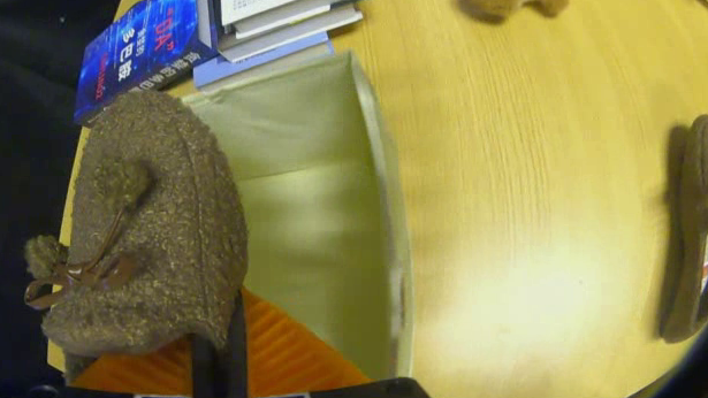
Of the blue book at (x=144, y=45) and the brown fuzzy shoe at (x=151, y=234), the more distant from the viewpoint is the blue book.
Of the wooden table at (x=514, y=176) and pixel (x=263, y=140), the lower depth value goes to pixel (x=263, y=140).
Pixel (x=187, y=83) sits 415 millimetres from the camera.
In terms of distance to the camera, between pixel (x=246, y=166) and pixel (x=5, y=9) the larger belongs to pixel (x=5, y=9).
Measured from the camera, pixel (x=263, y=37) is 348 millimetres away.
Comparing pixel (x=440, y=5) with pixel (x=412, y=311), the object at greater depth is pixel (x=440, y=5).
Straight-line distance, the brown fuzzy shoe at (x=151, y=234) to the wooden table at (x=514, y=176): 307 millimetres.
